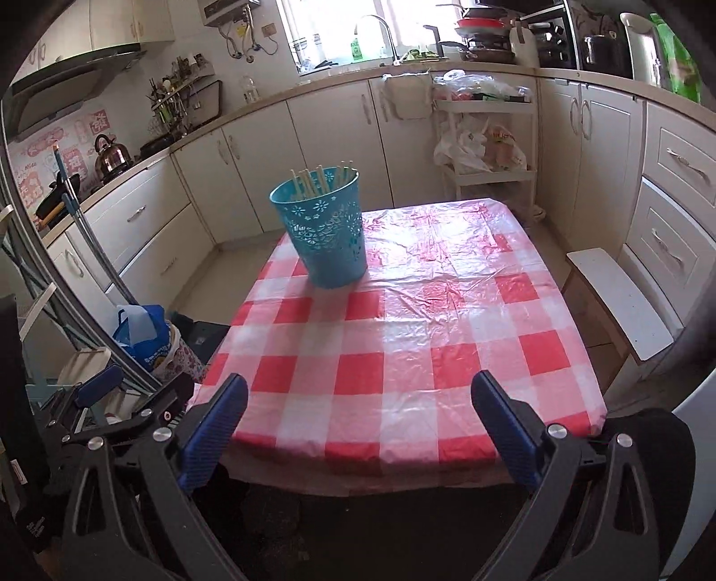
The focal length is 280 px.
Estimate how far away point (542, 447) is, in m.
0.06
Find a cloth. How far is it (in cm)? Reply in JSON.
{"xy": [403, 358], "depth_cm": 31.1}
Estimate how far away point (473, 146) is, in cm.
81.8
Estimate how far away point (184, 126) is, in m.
1.27
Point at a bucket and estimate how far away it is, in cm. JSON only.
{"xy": [325, 233], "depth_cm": 35.6}
